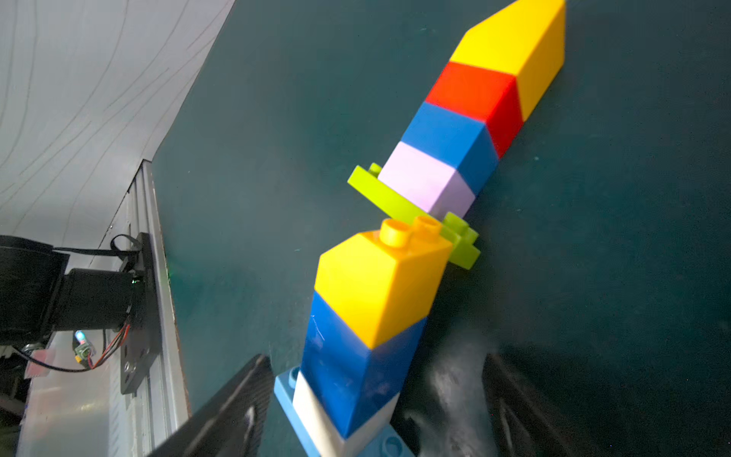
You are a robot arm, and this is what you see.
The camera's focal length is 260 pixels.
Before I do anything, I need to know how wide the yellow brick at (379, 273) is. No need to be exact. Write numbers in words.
Four centimetres.
